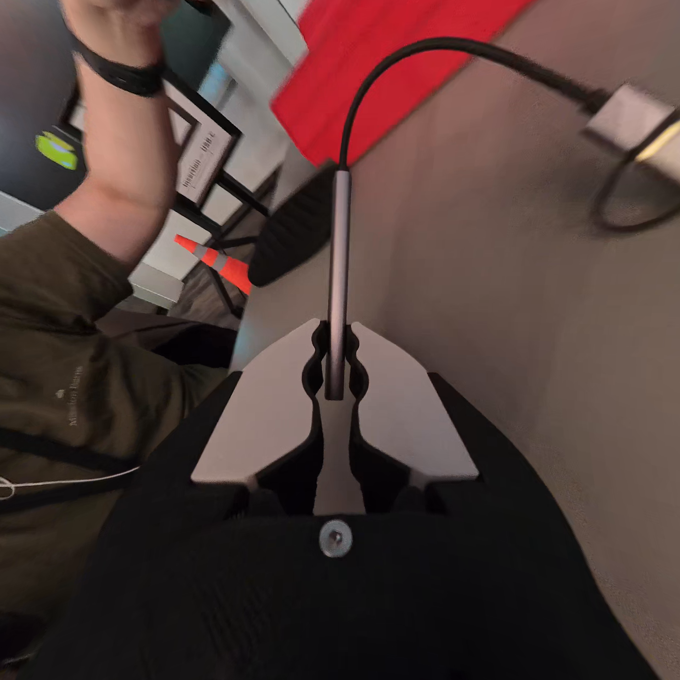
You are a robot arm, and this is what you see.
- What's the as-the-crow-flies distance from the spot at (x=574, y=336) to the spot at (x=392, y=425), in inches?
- roughly 4.0 inches
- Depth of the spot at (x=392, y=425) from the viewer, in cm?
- roughly 7.6 centimeters
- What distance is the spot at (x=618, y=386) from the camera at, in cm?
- roughly 10.7 centimeters
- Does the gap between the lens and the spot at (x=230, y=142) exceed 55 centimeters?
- yes
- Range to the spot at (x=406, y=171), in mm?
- roughly 253 millimeters
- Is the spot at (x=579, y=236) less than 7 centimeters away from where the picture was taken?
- no
